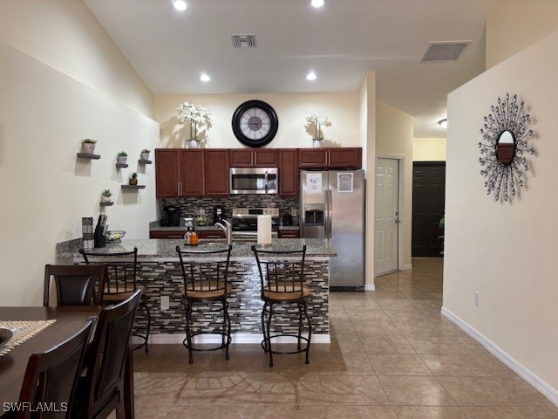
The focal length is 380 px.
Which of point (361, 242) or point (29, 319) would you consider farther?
point (361, 242)

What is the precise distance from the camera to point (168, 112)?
606cm

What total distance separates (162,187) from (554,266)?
492 cm

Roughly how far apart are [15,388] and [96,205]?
2888 millimetres

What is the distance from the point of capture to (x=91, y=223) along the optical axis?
11.7 feet

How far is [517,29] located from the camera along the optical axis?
11.8 feet

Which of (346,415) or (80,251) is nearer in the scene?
(346,415)

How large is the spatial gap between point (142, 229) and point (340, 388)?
355 cm

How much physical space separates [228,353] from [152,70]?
158 inches

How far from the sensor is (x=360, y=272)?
212 inches

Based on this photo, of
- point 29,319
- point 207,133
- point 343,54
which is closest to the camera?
point 29,319

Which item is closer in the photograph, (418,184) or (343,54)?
(343,54)

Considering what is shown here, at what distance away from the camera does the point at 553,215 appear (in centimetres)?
258

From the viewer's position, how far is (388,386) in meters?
2.78

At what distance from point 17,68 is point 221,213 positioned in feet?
11.3

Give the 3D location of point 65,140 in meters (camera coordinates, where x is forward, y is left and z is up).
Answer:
(3.46, 1.95, 0.63)

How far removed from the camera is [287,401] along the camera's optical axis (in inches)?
102

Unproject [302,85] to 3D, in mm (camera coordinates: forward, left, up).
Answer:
(5691, -362, 1875)

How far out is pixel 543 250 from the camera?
2.67 metres

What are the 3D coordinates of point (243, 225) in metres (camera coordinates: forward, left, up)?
(5.83, 0.55, -0.25)

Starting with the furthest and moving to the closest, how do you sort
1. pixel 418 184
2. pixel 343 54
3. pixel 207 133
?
pixel 418 184, pixel 207 133, pixel 343 54

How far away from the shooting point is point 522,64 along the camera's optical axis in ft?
9.57

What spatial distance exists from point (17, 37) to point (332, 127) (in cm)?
421
